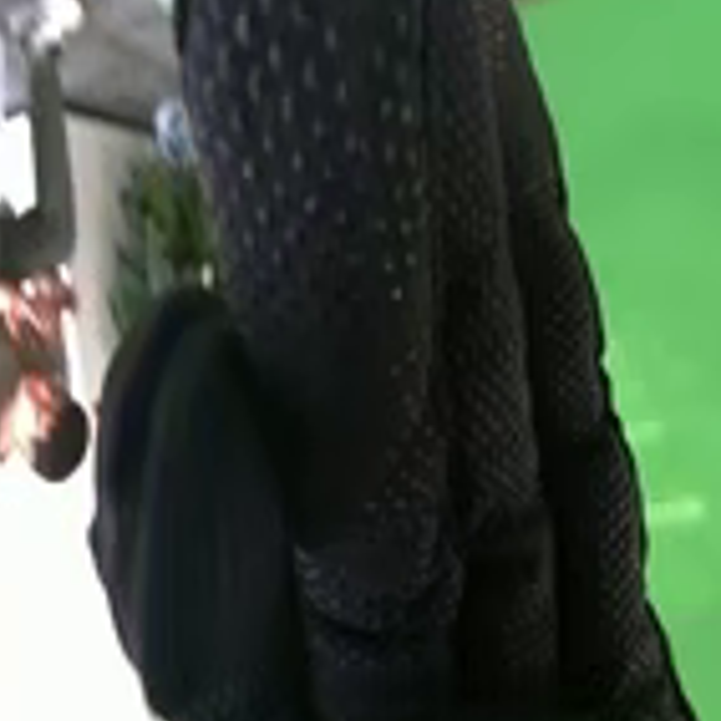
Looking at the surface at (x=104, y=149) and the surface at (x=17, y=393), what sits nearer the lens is the surface at (x=17, y=393).
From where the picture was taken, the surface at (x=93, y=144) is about 3.10 m away.
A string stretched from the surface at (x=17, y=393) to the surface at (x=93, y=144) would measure 1.16 m.
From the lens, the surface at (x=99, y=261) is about 3.11 m away.
